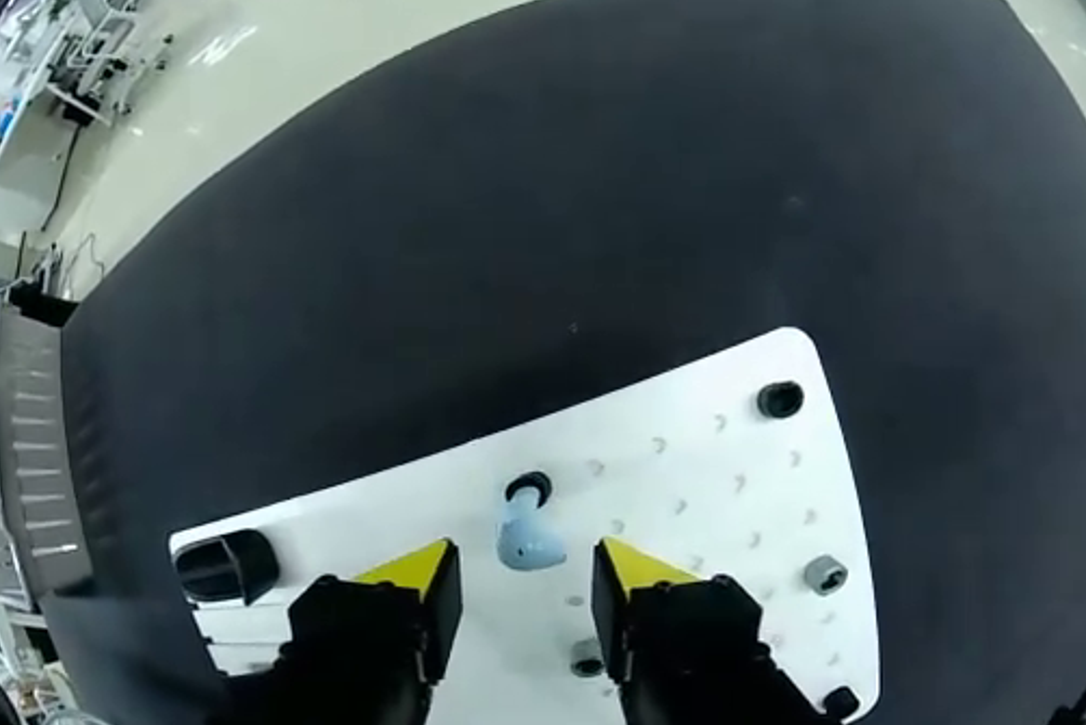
Prompt: how wide would u say the blue earbud is
Give it in cm.
Response: 1.4 centimetres.

